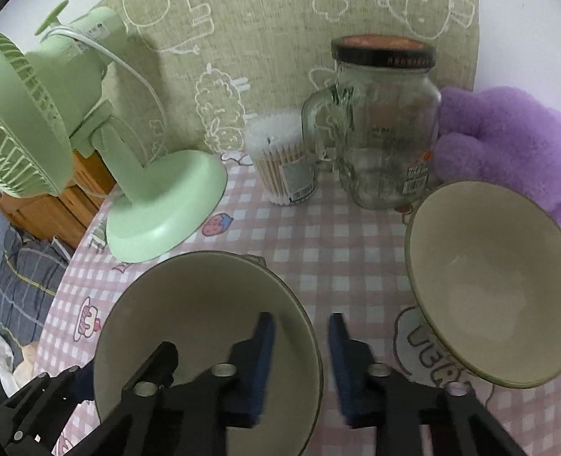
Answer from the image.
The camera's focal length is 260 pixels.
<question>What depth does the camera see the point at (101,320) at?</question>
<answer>Its depth is about 205 mm.</answer>
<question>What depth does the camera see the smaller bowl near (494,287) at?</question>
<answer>Its depth is about 122 mm.</answer>
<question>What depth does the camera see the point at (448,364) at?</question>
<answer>Its depth is about 123 mm.</answer>
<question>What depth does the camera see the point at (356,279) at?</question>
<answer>Its depth is about 179 mm.</answer>
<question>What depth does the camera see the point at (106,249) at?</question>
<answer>Its depth is about 270 mm.</answer>
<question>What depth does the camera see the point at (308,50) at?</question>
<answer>Its depth is about 212 mm.</answer>
